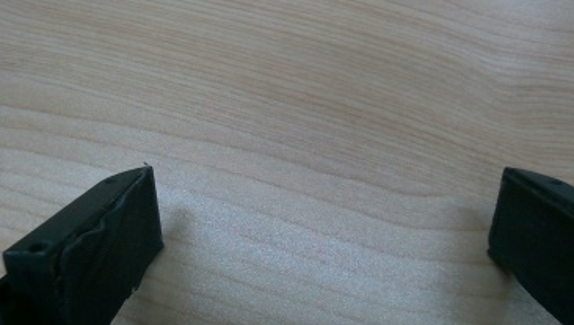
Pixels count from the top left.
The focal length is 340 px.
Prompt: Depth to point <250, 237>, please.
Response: The depth is 3.8 in.

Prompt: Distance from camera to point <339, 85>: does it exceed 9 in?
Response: No.

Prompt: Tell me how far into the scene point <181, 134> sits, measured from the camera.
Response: That's 4.4 in.

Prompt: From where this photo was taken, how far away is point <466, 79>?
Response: 4.8 in from the camera.

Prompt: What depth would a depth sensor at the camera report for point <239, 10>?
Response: Maybe 5.4 in.

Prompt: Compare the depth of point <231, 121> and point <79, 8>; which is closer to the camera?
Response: Should be point <231, 121>.

